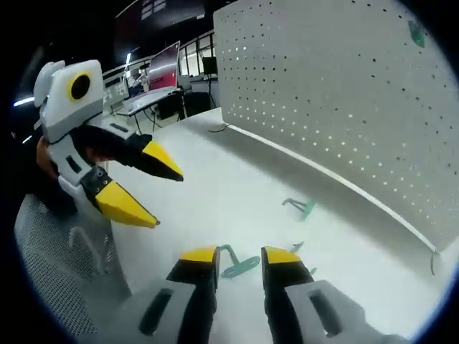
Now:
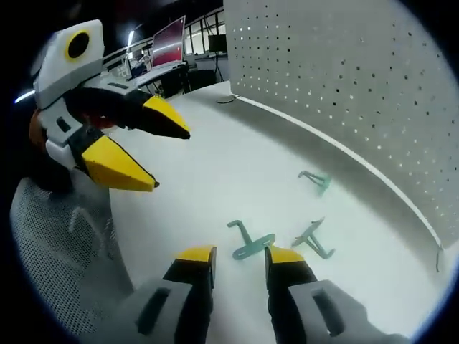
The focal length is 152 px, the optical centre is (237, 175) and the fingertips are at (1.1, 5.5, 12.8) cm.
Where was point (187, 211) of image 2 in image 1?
[183, 235]
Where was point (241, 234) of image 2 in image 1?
[230, 256]
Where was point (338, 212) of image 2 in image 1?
[320, 235]
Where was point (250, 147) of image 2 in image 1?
[239, 177]
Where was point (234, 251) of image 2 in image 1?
[224, 270]
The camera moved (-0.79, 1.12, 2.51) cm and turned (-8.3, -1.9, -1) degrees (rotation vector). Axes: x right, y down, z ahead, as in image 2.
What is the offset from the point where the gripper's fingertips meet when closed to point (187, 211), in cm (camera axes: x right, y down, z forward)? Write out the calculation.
Same point in image 1: (183, 235)
Lens distortion: small
Without the rotation = (183, 235) rotated by (8.3, 1.9, 1) degrees = (190, 209)
Shift in x = 190 - 187 = 3 px, too small to triangulate
Depth ~ 17.4 cm
Right of the camera ~ -6.1 cm
Down from the camera ~ 4.3 cm
Offset = (right, down, depth) - fingertips = (-6.1, 4.3, 17.4) - (1.1, 5.5, 12.8) = (-7.2, -1.2, 4.6) cm
Between the fingers? no
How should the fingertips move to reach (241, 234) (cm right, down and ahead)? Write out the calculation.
Same point in image 1: (230, 256)
Lens distortion: small
Without the rotation = (230, 256) rotated by (8.3, 1.9, 1) degrees = (234, 229)
Shift in x = 234 - 241 = -7 px, too small to triangulate
Depth ~ 15.2 cm
Right of the camera ~ 0.4 cm
Down from the camera ~ 6.2 cm
Offset = (right, down, depth) - fingertips = (0.4, 6.2, 15.2) - (1.1, 5.5, 12.8) = (-0.7, 0.7, 2.4) cm
Between the fingers? no
